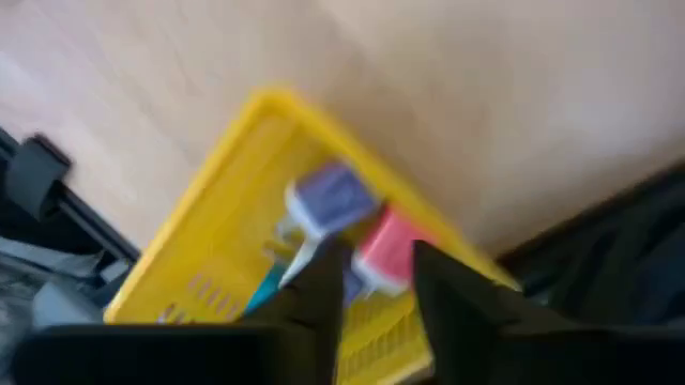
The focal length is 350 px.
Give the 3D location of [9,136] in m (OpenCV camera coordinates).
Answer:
(-0.198, -0.034, 0.203)

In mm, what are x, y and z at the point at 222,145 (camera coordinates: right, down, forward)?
(-39, -15, 111)

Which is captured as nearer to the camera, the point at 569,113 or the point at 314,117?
the point at 314,117

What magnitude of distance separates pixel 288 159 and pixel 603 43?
0.133 metres

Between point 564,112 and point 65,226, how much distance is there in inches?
11.59

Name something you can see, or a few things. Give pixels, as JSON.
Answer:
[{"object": "yellow bin", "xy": [215, 204]}]

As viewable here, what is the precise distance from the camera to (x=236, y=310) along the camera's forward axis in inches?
8.12

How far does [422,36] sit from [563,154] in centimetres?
7.5

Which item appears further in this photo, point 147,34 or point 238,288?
point 238,288

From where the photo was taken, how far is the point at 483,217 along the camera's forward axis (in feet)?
0.530

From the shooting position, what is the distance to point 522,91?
13.5 centimetres

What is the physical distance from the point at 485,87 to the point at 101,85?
184mm

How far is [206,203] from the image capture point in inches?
5.45

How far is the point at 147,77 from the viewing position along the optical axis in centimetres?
16.7

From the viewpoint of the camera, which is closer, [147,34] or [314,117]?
[314,117]

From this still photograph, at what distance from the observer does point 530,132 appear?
0.141m

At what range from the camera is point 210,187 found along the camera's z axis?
0.125 meters

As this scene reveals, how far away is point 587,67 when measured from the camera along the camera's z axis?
0.417ft
